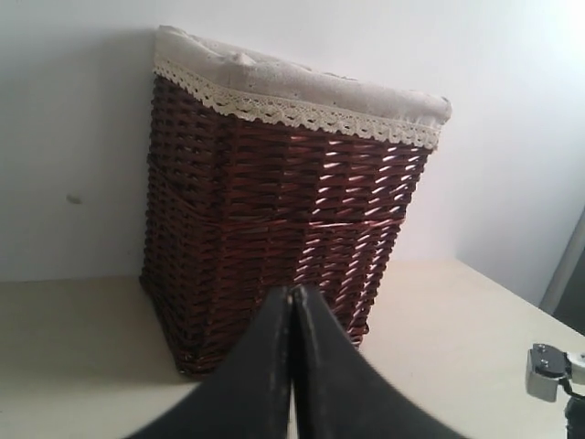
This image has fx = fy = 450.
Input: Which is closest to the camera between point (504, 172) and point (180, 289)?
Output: Point (180, 289).
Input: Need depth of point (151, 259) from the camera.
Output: Approx. 616 mm.
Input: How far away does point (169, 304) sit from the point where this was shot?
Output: Approx. 539 mm.
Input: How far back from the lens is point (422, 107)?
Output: Approx. 497 mm.
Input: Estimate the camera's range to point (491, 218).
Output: Approx. 1088 mm.
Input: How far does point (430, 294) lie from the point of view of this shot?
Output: Approx. 865 mm.
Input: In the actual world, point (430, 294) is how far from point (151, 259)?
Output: Approx. 529 mm.
